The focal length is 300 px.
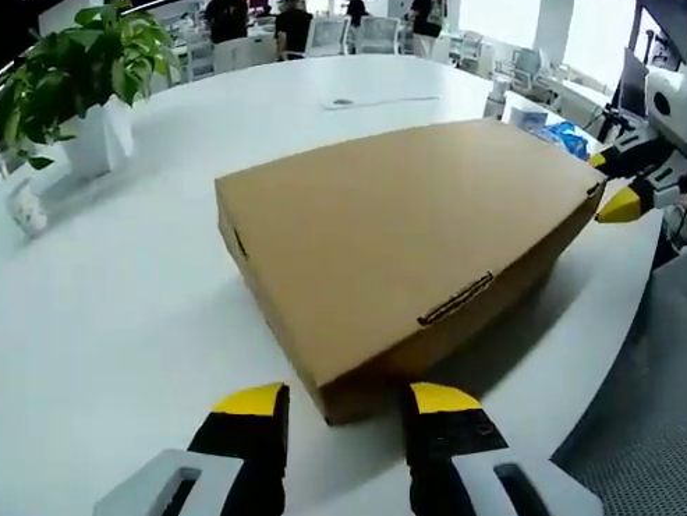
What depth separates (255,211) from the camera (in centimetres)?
15.0

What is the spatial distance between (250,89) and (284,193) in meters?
0.642

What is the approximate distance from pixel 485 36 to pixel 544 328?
528.0 centimetres

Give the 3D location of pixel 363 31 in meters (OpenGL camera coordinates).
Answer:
(0.198, 2.398, -2.447)

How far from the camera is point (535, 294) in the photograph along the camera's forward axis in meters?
0.229

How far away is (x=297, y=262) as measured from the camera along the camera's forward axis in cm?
12.3

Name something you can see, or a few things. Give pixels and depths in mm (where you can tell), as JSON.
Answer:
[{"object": "potted plant", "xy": [81, 77]}, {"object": "small white cup", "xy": [28, 209]}, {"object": "white table", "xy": [71, 340]}, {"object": "flat brown cardboard shoe box", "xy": [407, 237], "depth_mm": 131}]

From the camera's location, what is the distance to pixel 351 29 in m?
2.358

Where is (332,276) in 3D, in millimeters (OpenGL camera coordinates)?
(-4, -7, -117)

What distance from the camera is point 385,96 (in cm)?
57.2

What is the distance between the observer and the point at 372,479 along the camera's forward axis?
0.462 ft

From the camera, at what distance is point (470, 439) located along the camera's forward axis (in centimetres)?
6.8

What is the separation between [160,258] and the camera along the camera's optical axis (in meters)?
0.253

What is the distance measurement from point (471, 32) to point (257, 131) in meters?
4.839

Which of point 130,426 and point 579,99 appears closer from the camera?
point 130,426

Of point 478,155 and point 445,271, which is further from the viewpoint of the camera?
point 478,155

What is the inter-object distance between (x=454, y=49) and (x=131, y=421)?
506.0 cm

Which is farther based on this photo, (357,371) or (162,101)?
(162,101)
